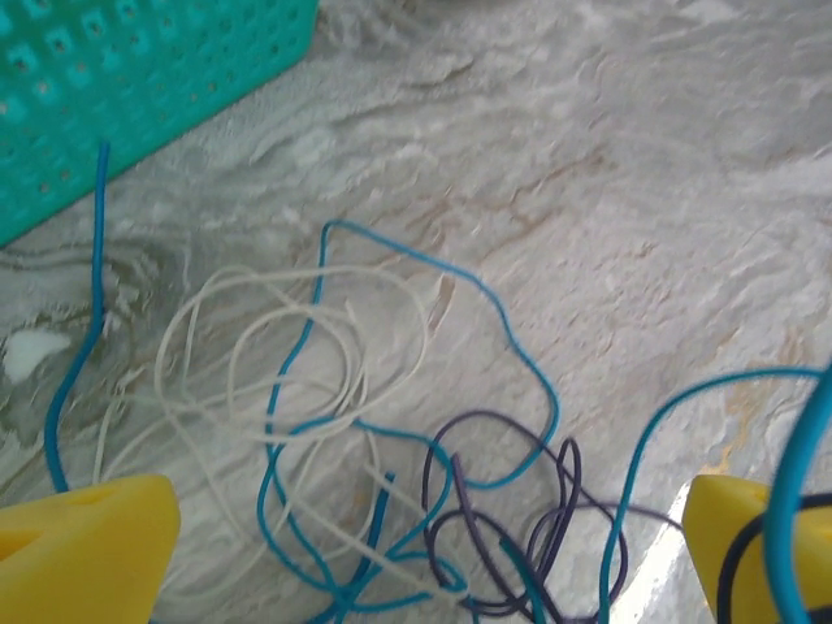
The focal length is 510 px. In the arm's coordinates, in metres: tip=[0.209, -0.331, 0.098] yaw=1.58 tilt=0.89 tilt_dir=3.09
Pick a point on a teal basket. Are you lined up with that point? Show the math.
Teal basket: at (125, 72)
Going straight down, the gripper lands at: (410, 527)
Offset right in the picture ≈ -0.098 m
Offset up in the picture ≈ 0.134 m
Picture right, in the arm's axes = (cos(yaw), sin(yaw)) = (cos(1.58), sin(1.58)) = (-0.009, 1.000)
Picture up, in the arm's axes = (-sin(yaw), cos(yaw)) = (-1.000, -0.009)
Move = offset right · picture right + offset up · picture up = -0.098 · (-0.009, 1.000) + 0.134 · (-1.000, -0.009) = (-0.133, -0.099) m
Target = tip + move = (0.209, -0.331) + (-0.133, -0.099) = (0.076, -0.430) m
Distance to move = √((-0.133)² + (-0.099)²) = 0.166 m
Lined up (within 0.02 m)? 0.166 ≥ 0.02, so no
